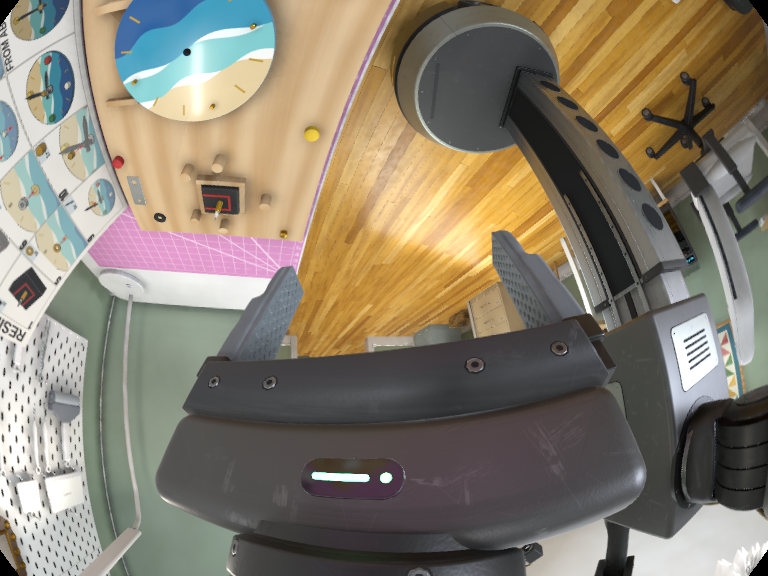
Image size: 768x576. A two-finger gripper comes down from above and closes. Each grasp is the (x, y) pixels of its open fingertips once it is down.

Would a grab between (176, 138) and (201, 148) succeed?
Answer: No

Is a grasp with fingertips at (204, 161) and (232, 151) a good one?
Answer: Yes

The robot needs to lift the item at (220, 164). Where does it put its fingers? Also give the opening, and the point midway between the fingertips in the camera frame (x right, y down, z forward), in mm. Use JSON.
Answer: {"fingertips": [[207, 155], [232, 164]], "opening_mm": 37, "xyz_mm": [-208, -163, 289]}

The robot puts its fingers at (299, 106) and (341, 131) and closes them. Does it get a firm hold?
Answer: No

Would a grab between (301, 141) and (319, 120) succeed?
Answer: Yes

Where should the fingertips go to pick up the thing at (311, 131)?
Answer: [[295, 130], [329, 133]]

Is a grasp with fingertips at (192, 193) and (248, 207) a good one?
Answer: Yes

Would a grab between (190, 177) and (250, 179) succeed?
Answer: No

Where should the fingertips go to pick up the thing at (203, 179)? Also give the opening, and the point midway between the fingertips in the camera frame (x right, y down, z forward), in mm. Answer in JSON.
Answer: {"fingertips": [[194, 194], [246, 204]], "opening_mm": 82, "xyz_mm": [-232, -126, 338]}

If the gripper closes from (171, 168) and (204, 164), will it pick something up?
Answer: Yes

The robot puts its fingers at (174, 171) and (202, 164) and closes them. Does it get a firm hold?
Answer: Yes

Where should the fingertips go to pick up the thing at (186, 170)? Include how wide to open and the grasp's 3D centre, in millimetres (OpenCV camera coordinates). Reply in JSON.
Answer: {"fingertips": [[177, 164], [199, 174]], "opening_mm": 36, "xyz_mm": [-260, -158, 286]}

